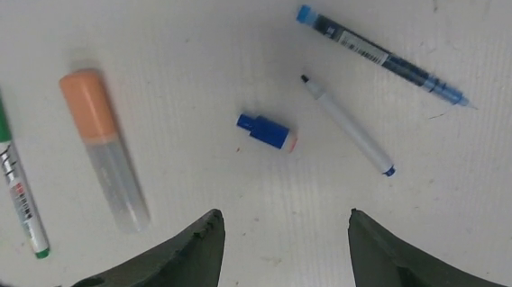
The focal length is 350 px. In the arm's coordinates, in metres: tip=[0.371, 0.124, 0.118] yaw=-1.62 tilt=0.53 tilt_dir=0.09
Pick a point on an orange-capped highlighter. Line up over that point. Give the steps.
Orange-capped highlighter: pixel (83, 86)
Going straight down, the gripper lands at: (299, 149)
Offset right in the picture ≈ -0.135 m
Offset up in the picture ≈ 0.042 m
Picture right, in the arm's axes = (cos(yaw), sin(yaw)) = (cos(-1.62), sin(-1.62)) = (-0.049, -0.999)
Picture up, in the arm's axes = (-sin(yaw), cos(yaw)) = (0.999, -0.049)
Move = offset right × picture right + offset up × picture up = -0.135 × (-0.049, -0.999) + 0.042 × (0.999, -0.049) = (0.049, 0.133) m
New position = tip + move = (0.371, 0.124) + (0.049, 0.133) = (0.420, 0.257) m
Distance to move = √(0.049² + 0.133²) = 0.142 m
Lined up before the move (within 0.02 m)? 0.142 ≥ 0.02, so no
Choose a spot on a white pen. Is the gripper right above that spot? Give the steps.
White pen: pixel (363, 140)
Going straight down, the gripper lands at: (299, 149)
Offset right in the picture ≈ 0.043 m
Offset up in the picture ≈ 0.008 m
Picture right, in the arm's axes = (cos(yaw), sin(yaw)) = (cos(-1.62), sin(-1.62)) = (-0.049, -0.999)
Picture up, in the arm's axes = (-sin(yaw), cos(yaw)) = (0.999, -0.049)
Move = offset right × picture right + offset up × picture up = 0.043 × (-0.049, -0.999) + 0.008 × (0.999, -0.049) = (0.006, -0.043) m
New position = tip + move = (0.371, 0.124) + (0.006, -0.043) = (0.377, 0.081) m
Distance to move = √(0.006² + (-0.043)²) = 0.043 m
Lined up (within 0.02 m)? 0.043 ≥ 0.02, so no
